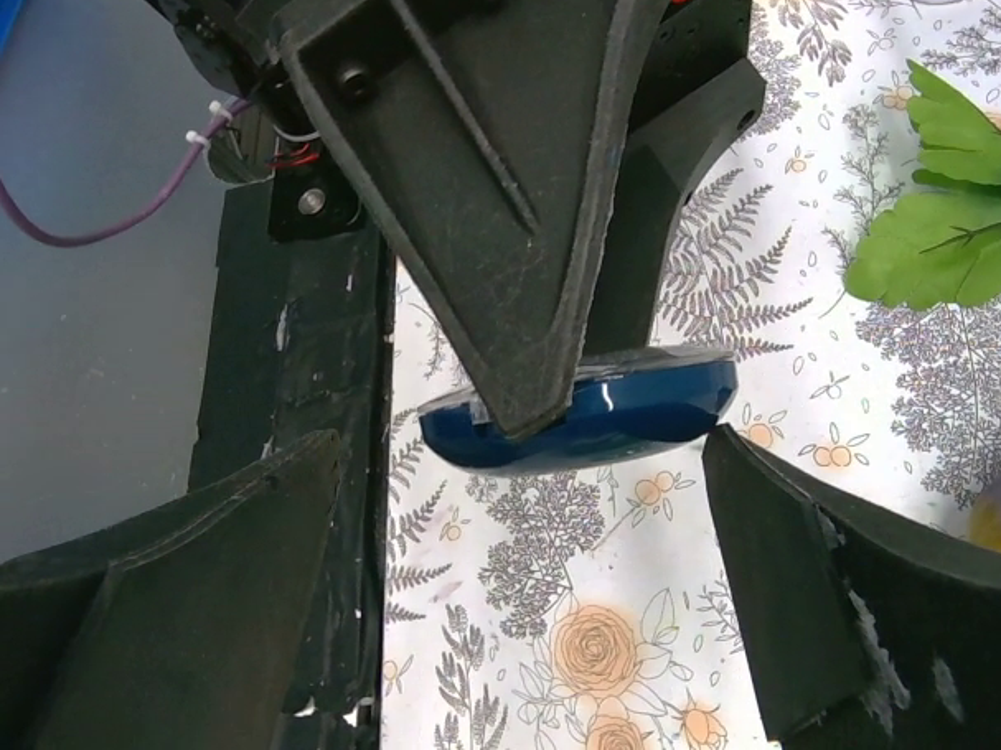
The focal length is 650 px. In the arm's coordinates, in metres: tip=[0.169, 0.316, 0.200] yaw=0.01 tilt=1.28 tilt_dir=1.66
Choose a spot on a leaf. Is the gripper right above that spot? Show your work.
Leaf: pixel (935, 248)
Spot straight below the gripper: (522, 444)
Error right in the picture ≈ 0.163 m
Error up in the picture ≈ 0.133 m
Picture right, in the arm's axes = (cos(yaw), sin(yaw)) = (cos(0.01), sin(0.01)) = (1.000, 0.010)
Picture up, in the arm's axes = (-sin(yaw), cos(yaw)) = (-0.010, 1.000)
Move = error right * picture right + error up * picture up = 0.163 * (1.000, 0.010) + 0.133 * (-0.010, 1.000) = (0.162, 0.135) m
New position = tip + move = (0.169, 0.316) + (0.162, 0.135) = (0.331, 0.451) m
Distance to move = sqrt(0.162^2 + 0.135^2) = 0.211 m
Lined up (within 0.02 m)? 0.211 >= 0.02, so no
